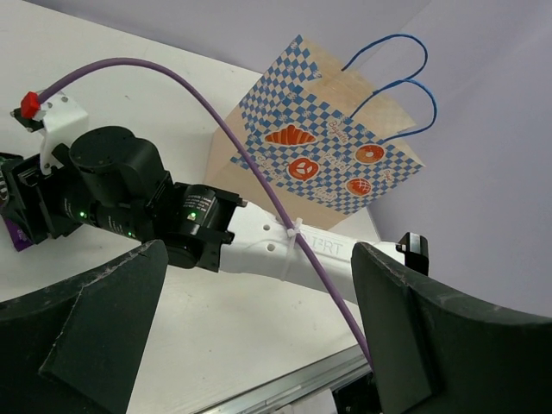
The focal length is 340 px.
Q1. What's the camera's distance to pixel (398, 356)?
a. 9.3 cm
b. 18.2 cm
A1. a

Q2. Estimate the camera's range to pixel (411, 187).
a. 87.4 cm
b. 47.1 cm
c. 25.4 cm
d. 13.7 cm
A2. a

Q3. Let me know the depth of pixel (77, 18).
a. 116.3 cm
b. 62.3 cm
A3. b

Q4. Could you estimate how far pixel (135, 14) is from the camera?
a. 66.1 cm
b. 31.5 cm
c. 138.6 cm
A4. a

Q5. Who's farther from the camera here, pixel (147, 222) or pixel (243, 364)?
a. pixel (147, 222)
b. pixel (243, 364)
A5. b

Q6. How far away from the viewer does pixel (184, 190) sit?
a. 65.8 cm
b. 35.6 cm
A6. b

